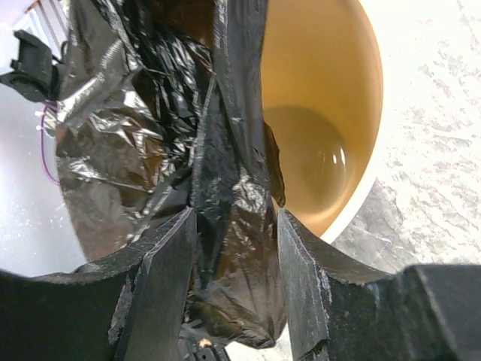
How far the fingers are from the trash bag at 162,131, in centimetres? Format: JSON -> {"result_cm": 6.3}
